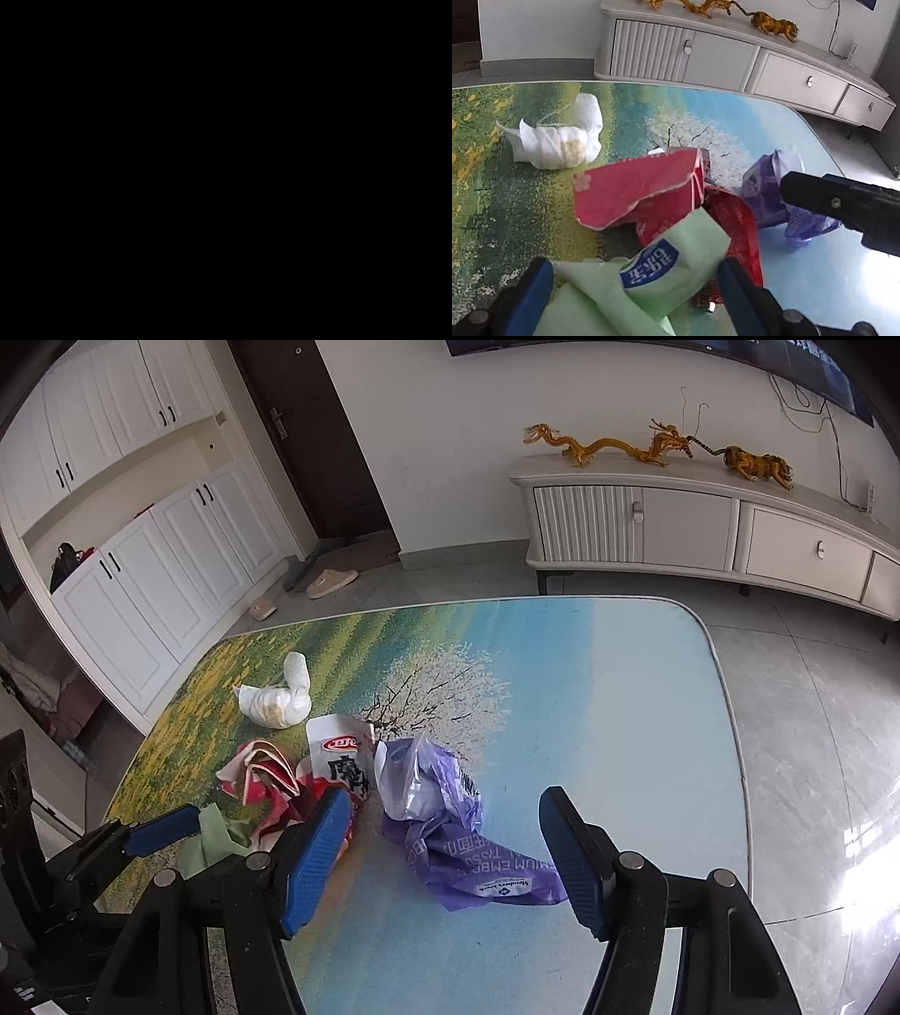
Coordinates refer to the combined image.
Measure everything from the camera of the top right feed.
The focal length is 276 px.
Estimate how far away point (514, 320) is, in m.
0.073
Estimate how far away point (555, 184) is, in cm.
18.6
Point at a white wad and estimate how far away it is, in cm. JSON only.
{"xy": [559, 140], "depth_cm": 17.6}
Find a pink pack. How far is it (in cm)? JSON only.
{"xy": [639, 190], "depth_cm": 13.5}
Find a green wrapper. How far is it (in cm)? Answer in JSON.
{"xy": [621, 307], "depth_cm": 10.9}
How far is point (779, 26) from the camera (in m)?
0.981
